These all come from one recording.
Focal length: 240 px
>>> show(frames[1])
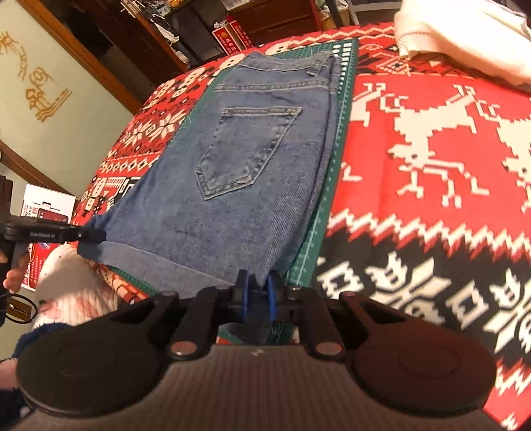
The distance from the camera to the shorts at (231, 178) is 24.3cm.
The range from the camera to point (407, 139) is 18.6cm.
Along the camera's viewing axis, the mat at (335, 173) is 20.6cm out.
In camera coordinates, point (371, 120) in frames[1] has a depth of 21.6cm.
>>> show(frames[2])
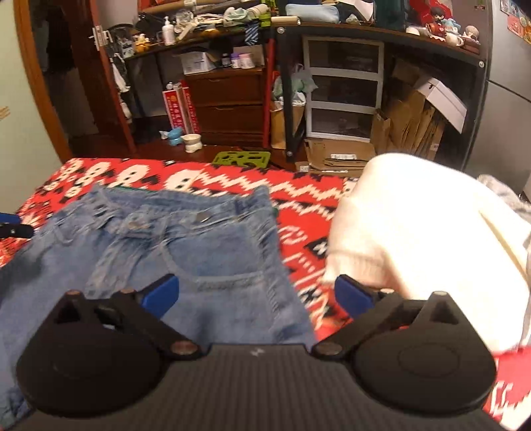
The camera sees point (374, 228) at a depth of 18.9cm.
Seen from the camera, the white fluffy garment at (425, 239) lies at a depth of 16.6cm.
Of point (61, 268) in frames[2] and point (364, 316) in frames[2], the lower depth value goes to point (364, 316) in frames[2].
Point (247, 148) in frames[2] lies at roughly 142.6cm from the camera.
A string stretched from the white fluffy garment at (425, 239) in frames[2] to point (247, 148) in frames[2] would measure 133.9cm.
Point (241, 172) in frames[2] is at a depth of 37.5cm.
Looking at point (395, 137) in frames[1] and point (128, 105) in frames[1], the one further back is point (128, 105) in frames[1].
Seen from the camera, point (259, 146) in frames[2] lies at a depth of 140.2cm.
